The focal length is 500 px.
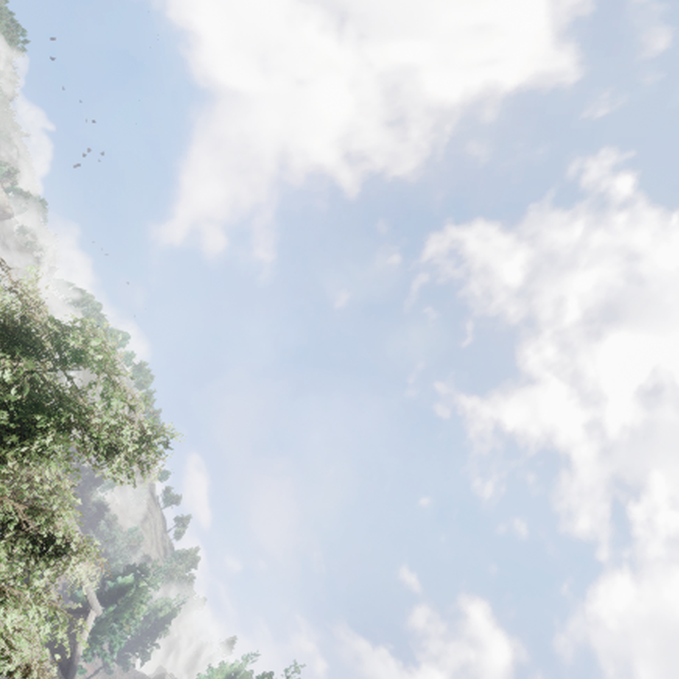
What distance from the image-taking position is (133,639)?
187ft

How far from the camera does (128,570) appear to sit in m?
42.6

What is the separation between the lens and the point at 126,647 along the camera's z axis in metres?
56.5

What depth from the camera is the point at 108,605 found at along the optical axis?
108ft

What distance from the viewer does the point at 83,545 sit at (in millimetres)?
7555

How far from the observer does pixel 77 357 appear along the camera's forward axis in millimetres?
5343

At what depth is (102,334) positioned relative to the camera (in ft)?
17.8
